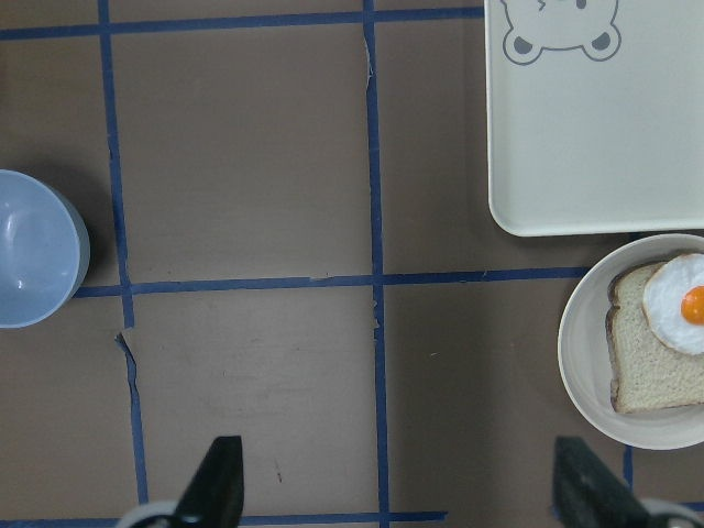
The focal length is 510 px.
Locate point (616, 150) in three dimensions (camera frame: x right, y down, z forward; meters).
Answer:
(0.239, -0.104, 0.467)

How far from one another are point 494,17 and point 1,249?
1.655 feet

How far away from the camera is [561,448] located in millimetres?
141

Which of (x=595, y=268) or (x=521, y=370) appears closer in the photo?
(x=595, y=268)

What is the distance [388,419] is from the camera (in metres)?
0.50

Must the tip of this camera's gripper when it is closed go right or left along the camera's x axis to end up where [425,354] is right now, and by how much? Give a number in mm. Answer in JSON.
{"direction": "right", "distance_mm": 54}

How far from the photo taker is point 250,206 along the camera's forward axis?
0.48 m

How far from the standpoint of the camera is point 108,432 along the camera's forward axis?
503 millimetres

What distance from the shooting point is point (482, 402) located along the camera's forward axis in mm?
495

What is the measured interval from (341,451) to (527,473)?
0.606ft

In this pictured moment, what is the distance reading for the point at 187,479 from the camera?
507 mm

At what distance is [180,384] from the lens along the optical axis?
497 millimetres

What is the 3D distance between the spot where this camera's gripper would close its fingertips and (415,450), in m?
0.37

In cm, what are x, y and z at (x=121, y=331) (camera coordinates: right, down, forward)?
(-22.8, 6.6, 49.3)

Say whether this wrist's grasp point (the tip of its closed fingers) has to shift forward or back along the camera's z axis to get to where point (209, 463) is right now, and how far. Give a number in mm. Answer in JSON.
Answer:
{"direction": "back", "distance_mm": 33}

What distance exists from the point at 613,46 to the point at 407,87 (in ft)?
0.62

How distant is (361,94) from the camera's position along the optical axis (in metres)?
0.47

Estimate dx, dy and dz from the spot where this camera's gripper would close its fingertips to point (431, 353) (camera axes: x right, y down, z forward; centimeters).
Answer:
(6.0, 2.9, 33.0)

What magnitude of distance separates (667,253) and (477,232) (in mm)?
172

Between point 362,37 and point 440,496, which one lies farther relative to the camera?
point 440,496

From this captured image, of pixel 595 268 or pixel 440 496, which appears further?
pixel 440 496

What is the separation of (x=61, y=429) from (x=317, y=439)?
255 mm

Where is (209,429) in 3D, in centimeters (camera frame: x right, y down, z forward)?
(-14.5, 16.4, 50.1)

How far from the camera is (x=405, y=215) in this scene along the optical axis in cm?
47.7

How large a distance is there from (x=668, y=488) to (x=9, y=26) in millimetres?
769
